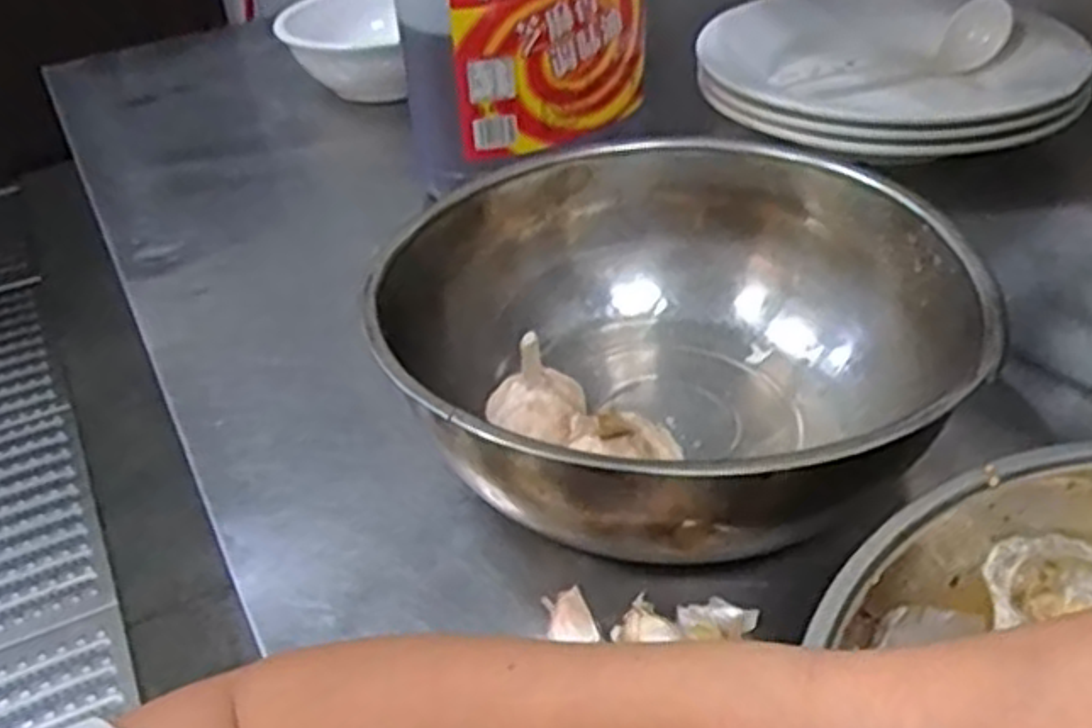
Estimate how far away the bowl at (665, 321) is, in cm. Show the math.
Opposite edges: (368, 341), (1005, 341)
Actual size ≈ 33.1 cm
Size in pixels = 1005 - 368 = 637 px
Focal length ≈ 970 px
Distance = focal length × actual size / size in pixels = 970 × 33.1 / 637 = 50.4 cm
